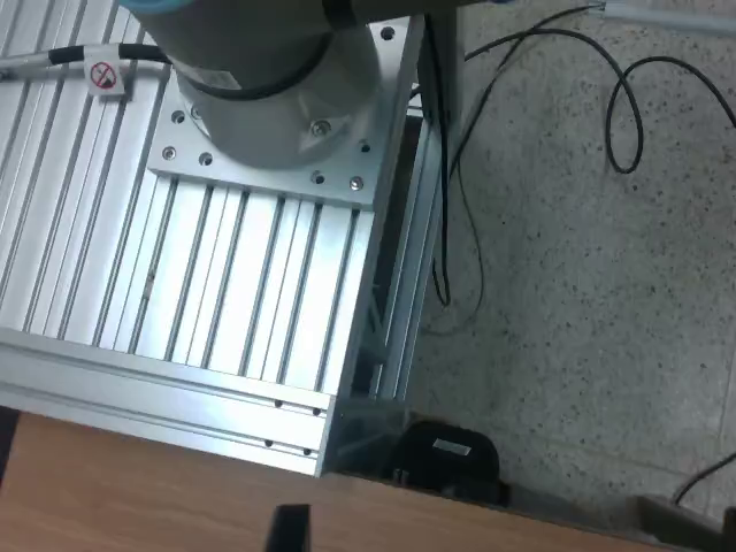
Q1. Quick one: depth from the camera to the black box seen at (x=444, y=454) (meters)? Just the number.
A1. 0.840

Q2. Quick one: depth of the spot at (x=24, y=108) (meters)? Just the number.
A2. 0.592

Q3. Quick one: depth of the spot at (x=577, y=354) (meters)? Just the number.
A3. 1.227

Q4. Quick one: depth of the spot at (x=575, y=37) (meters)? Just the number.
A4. 1.327

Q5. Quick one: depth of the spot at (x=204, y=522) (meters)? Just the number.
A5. 0.572

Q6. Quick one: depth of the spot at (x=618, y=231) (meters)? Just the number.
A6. 1.255

